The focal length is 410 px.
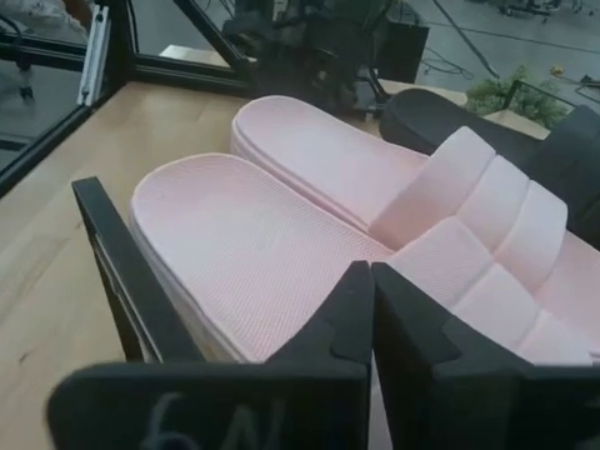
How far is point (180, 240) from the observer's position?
16.7 centimetres

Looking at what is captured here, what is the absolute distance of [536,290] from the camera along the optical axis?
6.26 inches

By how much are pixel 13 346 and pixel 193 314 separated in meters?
0.26

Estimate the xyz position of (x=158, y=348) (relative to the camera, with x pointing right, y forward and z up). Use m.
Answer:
(-0.042, 0.124, -0.037)

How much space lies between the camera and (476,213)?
0.17 meters

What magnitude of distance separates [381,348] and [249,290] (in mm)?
75

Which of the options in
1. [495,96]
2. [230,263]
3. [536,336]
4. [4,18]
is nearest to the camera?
[536,336]

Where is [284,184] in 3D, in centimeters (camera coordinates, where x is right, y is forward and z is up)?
(-0.7, 20.4, 2.0)

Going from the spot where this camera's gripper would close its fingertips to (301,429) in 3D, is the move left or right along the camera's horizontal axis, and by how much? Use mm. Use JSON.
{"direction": "left", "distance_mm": 19}

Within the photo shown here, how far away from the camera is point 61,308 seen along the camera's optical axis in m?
0.36

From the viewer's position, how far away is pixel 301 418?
0.04 meters

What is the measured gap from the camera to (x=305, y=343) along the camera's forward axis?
0.215 feet

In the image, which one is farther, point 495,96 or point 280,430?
point 495,96

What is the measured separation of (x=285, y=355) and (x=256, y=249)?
10.8 cm

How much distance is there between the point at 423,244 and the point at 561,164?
6.05 inches

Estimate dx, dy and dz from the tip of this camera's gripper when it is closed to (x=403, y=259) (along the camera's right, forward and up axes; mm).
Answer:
(16, 28, 6)

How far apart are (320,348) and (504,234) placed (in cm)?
13.2

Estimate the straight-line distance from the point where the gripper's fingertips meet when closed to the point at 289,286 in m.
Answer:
0.05

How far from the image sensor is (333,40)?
463 millimetres

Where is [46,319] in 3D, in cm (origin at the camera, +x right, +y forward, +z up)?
(-20.8, 35.0, -7.8)

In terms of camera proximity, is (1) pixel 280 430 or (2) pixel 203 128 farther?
(2) pixel 203 128

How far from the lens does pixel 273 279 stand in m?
0.16

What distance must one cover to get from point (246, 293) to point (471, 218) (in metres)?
0.10

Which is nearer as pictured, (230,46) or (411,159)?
(411,159)

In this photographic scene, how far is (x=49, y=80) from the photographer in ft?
2.23

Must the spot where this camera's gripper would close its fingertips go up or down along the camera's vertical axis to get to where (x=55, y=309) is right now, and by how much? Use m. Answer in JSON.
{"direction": "down", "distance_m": 0.053}

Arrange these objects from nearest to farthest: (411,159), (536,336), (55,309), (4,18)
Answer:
(536,336) < (411,159) < (55,309) < (4,18)
